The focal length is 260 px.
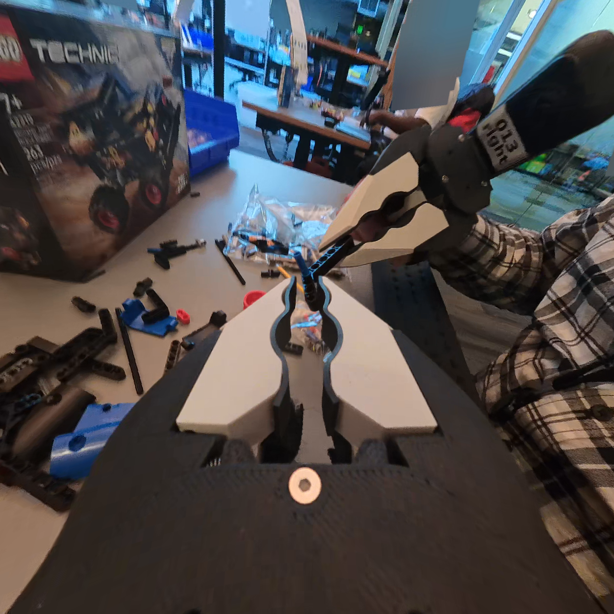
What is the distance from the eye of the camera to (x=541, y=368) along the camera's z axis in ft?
0.80

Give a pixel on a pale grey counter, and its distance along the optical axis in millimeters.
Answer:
(206,226), 382 millimeters

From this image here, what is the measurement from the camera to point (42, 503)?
0.14 m

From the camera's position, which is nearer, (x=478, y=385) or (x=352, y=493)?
(x=352, y=493)

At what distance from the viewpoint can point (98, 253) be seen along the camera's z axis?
0.27 m

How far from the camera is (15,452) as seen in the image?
15.0 cm

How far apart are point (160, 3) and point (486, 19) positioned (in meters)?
4.63

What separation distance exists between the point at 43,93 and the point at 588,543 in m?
0.50

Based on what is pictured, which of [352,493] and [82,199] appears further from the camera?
[82,199]

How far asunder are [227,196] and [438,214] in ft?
1.27

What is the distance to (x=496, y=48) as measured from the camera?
3486 millimetres

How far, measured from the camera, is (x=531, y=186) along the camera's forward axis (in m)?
3.77

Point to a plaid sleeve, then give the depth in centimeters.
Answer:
(548,299), 27.3 centimeters

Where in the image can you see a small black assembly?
[310, 289]

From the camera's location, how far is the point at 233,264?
0.33m

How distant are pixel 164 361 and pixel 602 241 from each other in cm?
41.7

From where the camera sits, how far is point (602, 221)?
28.1 centimetres

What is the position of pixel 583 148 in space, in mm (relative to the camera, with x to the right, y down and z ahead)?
(3649, -2094, 3404)

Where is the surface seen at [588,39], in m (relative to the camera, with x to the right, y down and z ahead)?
(0.139, -0.132, 0.127)
